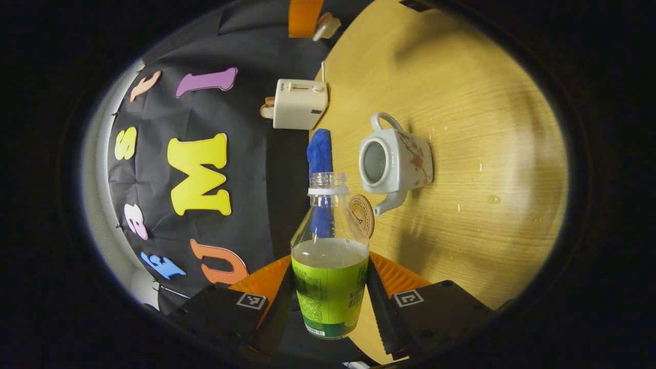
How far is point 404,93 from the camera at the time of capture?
15.8 cm

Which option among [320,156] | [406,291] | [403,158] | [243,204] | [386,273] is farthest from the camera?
[243,204]

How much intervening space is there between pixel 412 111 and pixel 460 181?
0.105 meters

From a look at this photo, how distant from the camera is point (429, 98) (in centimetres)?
12.4

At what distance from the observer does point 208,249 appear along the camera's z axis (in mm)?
525

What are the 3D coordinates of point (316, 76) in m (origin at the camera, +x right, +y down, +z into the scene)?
(-0.042, -0.516, 0.518)

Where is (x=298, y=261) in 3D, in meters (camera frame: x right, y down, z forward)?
(-0.019, 0.055, 0.096)

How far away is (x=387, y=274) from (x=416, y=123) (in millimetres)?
169

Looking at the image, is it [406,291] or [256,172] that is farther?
[256,172]

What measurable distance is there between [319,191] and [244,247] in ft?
2.079

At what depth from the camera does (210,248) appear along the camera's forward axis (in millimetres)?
527

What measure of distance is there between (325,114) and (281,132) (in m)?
0.208

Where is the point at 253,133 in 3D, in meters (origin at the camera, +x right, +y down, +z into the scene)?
(-0.271, -0.227, 0.526)

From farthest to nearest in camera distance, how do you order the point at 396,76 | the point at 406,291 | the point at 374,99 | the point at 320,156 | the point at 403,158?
the point at 320,156 > the point at 374,99 > the point at 396,76 > the point at 403,158 > the point at 406,291

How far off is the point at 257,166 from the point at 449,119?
0.571m

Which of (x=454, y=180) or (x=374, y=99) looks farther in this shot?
(x=374, y=99)

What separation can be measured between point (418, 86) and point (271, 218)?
0.611 metres

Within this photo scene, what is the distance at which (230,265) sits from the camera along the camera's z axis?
1.828ft

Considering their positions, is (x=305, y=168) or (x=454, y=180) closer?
(x=454, y=180)

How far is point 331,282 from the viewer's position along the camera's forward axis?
0.087 m

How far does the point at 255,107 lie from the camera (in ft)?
1.677

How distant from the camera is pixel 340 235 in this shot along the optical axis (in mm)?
99

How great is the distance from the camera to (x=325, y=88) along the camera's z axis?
38.3cm
